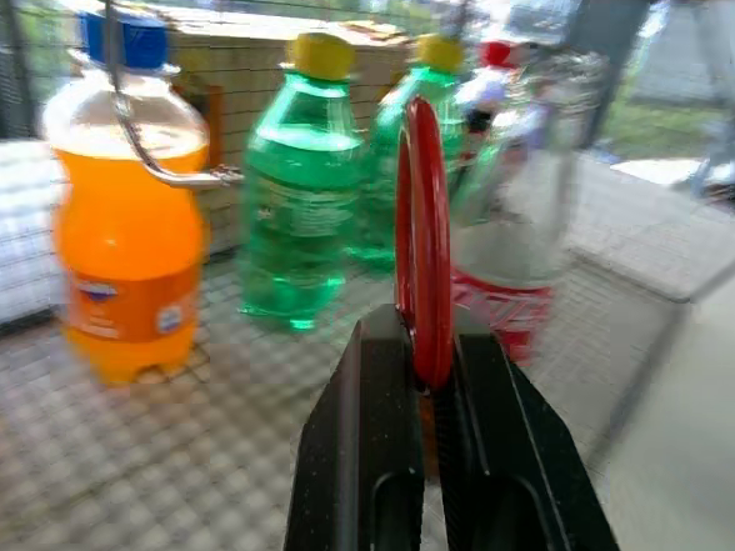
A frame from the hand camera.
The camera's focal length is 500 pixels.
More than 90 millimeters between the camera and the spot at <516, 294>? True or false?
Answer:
True.
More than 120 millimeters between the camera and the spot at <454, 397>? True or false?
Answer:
False.
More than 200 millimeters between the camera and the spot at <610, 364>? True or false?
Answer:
True.
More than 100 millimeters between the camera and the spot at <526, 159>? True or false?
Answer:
True.
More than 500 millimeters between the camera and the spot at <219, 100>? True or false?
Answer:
False.
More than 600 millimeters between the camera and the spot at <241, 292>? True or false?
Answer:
False.
